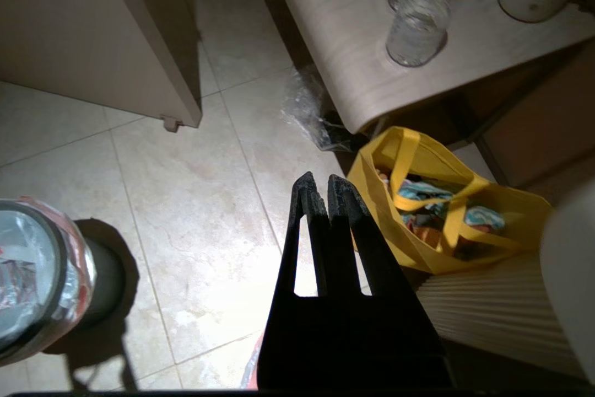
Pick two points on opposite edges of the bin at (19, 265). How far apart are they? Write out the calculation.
Actual size ~ 25.4 cm
Endpoints: (18, 200), (21, 359)
Size in pixels = sqrt((21 - 18)**2 + (359 - 200)**2) = 159 px
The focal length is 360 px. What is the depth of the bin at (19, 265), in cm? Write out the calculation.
Distance = focal length * actual size / size in pixels = 360 * 25.4 / 159 = 57.5 cm
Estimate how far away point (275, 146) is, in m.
0.91
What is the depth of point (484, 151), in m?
0.88
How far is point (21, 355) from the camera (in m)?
0.54
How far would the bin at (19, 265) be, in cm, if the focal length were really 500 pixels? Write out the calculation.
Distance = focal length * actual size / size in pixels = 500 * 25.4 / 159 = 79.9 cm
